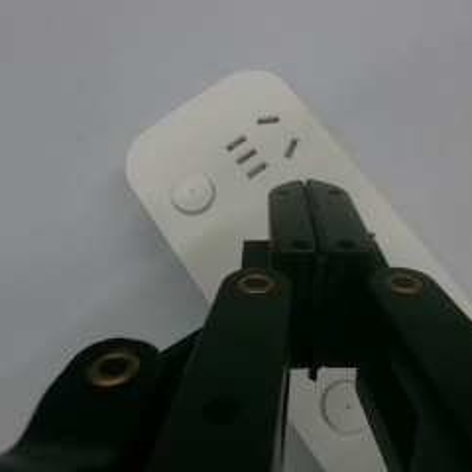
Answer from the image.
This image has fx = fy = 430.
### Find the true width of the round switch near (193, 191). In centimeters, please.
1.4 cm

### What's the z-distance of the power strip from the camera? In centimeters, please.
15.1 cm

